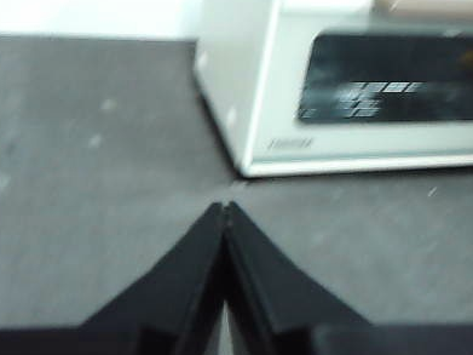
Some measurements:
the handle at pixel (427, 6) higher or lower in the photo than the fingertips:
Higher
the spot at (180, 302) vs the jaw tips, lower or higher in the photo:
Lower
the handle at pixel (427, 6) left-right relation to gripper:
Right
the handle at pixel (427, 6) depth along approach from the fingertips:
31 cm
